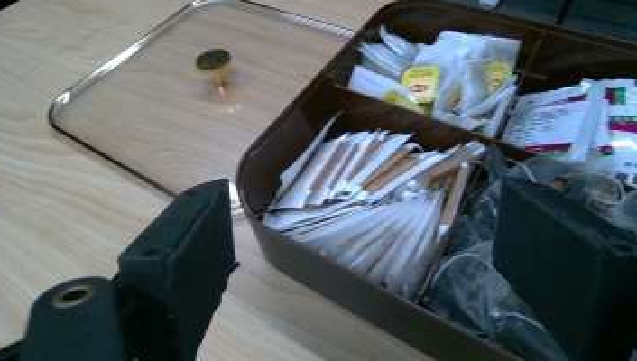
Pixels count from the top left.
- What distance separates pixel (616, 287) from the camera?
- Approximately 0.065 meters.
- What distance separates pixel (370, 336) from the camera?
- Approximately 0.230 meters.
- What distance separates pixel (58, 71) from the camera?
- Approximately 0.417 meters.
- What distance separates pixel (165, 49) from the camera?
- Approximately 0.425 meters.
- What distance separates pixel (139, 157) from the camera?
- Approximately 0.333 meters.
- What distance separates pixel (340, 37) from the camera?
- Approximately 0.411 meters.
